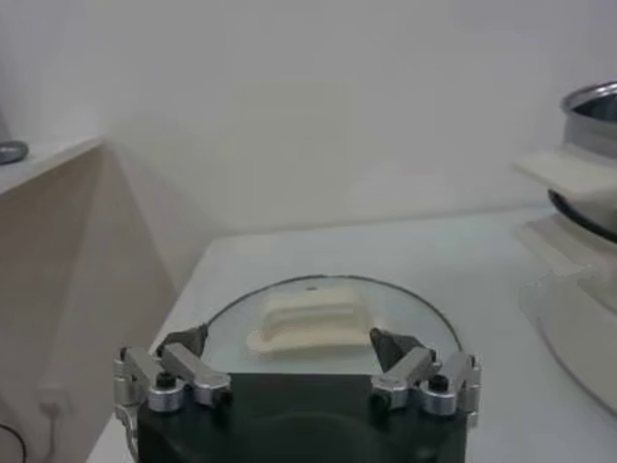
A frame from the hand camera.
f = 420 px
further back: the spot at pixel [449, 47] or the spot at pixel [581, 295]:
the spot at pixel [449, 47]
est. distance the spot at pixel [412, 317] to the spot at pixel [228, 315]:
20.8 centimeters
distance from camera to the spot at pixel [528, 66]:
58.7 centimeters
